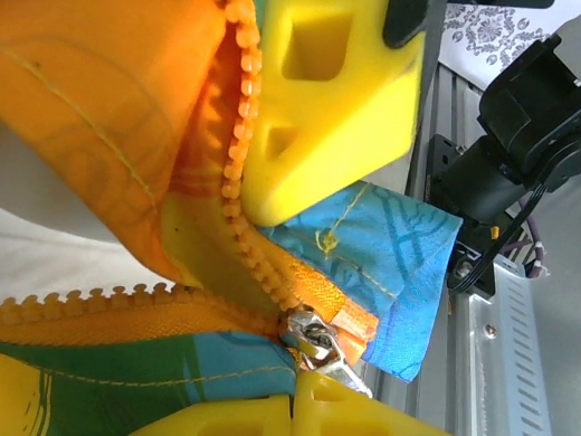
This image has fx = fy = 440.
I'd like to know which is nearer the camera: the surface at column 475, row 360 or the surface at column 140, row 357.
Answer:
surface at column 140, row 357
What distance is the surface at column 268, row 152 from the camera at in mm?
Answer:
71
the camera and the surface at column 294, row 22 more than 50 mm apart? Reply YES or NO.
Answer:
YES
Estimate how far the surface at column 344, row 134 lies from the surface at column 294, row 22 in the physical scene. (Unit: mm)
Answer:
19
